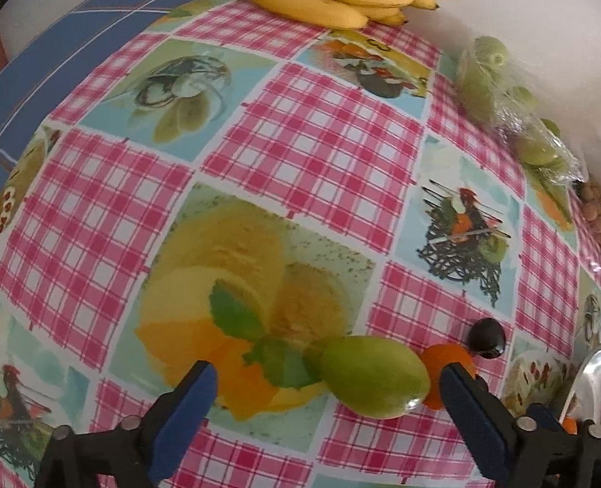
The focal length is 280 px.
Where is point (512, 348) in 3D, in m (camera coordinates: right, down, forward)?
(0.157, 0.073, 0.157)

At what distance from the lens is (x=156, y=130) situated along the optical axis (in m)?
0.156

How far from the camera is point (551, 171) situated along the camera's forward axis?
20.6 cm

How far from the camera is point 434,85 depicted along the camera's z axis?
0.233 m

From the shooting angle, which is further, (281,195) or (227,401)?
(281,195)

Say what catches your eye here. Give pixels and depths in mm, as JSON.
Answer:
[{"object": "dark plum", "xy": [487, 338], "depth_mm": 137}, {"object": "green pear-shaped fruit", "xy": [375, 377], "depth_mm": 104}]

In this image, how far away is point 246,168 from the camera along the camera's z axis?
0.521 ft

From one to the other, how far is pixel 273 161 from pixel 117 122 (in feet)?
0.389

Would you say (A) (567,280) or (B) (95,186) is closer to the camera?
(B) (95,186)

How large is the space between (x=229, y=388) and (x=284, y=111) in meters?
0.170

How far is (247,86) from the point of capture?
0.590 feet

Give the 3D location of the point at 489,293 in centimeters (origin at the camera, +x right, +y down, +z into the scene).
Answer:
(13.3, 3.2, 16.6)

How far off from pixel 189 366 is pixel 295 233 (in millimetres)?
87

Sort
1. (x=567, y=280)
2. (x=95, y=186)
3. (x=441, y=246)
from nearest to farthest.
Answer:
(x=95, y=186), (x=441, y=246), (x=567, y=280)

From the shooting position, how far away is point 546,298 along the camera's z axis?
0.591 feet

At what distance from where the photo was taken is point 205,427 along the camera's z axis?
0.112 metres

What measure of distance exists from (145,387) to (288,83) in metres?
0.213

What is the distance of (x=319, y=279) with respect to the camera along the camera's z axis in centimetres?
14.6
